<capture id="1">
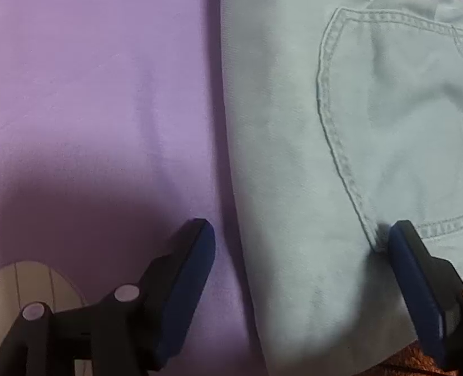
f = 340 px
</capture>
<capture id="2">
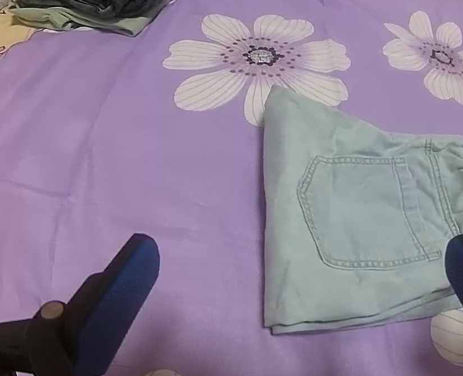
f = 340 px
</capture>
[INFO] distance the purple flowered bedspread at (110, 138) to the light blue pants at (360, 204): 9 in
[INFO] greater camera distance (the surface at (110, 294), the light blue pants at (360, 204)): The light blue pants at (360, 204)
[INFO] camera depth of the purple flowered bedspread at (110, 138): 12 in
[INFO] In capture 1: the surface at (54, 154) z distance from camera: 4 in
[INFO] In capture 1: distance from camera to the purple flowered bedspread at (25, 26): 4 in
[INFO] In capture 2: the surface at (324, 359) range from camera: 8 in
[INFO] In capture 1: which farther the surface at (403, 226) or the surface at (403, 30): The surface at (403, 30)
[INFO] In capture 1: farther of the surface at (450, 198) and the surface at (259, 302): The surface at (450, 198)
